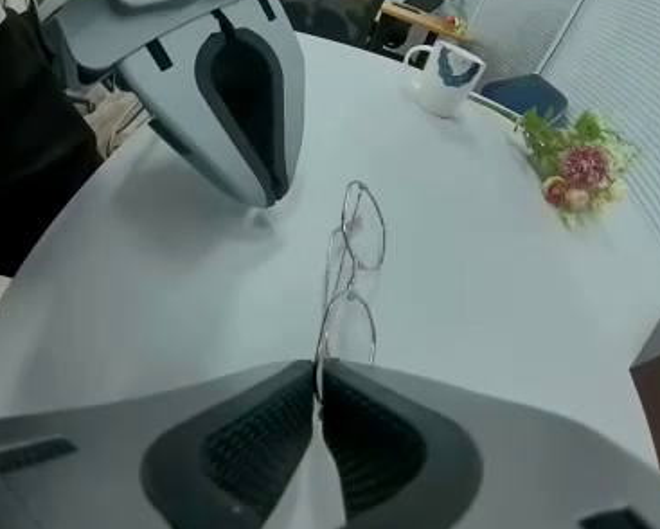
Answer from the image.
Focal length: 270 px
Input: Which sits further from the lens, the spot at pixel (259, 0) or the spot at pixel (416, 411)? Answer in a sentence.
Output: Of the spot at pixel (416, 411) and the spot at pixel (259, 0), the more distant from the viewpoint is the spot at pixel (259, 0).
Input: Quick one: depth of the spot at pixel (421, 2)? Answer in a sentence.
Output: The distance from the camera to the spot at pixel (421, 2) comes out to 73.6 inches.
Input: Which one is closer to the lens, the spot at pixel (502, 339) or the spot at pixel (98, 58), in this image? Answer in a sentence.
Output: Between the spot at pixel (502, 339) and the spot at pixel (98, 58), the one more in the foreground is the spot at pixel (98, 58).
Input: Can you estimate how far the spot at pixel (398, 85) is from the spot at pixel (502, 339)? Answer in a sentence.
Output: A string stretched from the spot at pixel (502, 339) to the spot at pixel (398, 85) would measure 15.6 inches.
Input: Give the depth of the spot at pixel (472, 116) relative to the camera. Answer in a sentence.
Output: The spot at pixel (472, 116) lies at roughly 15.5 inches from the camera.
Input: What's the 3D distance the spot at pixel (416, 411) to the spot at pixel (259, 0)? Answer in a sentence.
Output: A straight line from the spot at pixel (416, 411) to the spot at pixel (259, 0) would be 7.2 inches long.
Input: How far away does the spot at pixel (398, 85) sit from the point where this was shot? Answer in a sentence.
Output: The spot at pixel (398, 85) appears at a camera distance of 14.9 inches.
